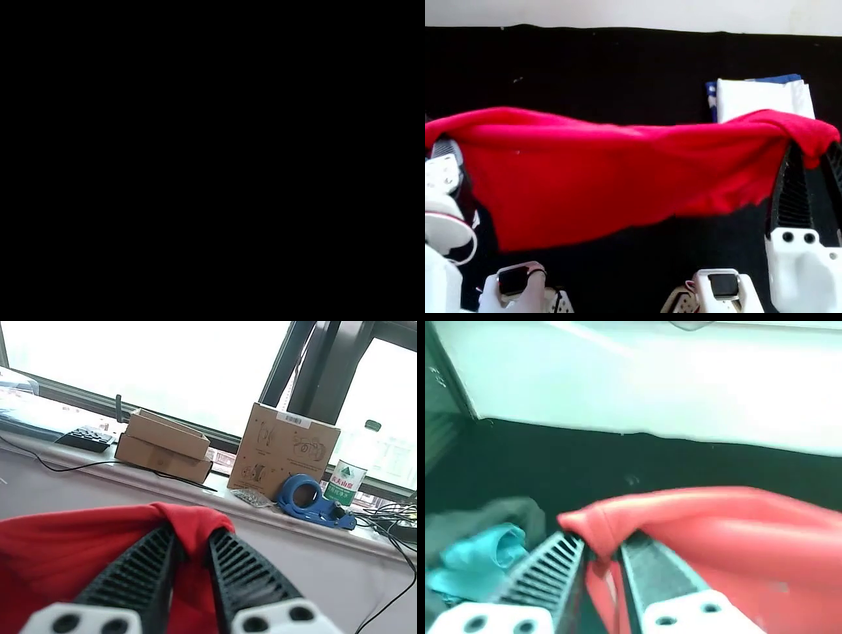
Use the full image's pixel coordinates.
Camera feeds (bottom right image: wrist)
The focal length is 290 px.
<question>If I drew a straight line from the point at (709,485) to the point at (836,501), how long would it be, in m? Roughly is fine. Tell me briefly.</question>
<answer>0.20 m</answer>
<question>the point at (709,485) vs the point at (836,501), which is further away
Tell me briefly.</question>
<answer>It would be the point at (709,485).</answer>
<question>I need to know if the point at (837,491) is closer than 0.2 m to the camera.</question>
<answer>no</answer>
